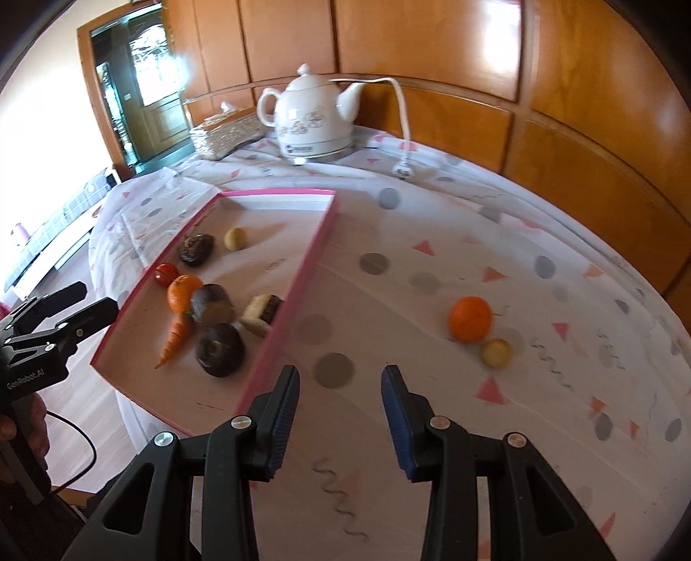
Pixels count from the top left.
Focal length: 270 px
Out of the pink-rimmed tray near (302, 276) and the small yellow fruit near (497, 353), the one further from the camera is the pink-rimmed tray.
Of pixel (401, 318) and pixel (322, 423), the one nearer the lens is pixel (322, 423).
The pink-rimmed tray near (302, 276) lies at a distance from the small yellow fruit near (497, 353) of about 18cm.
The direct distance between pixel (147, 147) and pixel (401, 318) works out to 457cm.
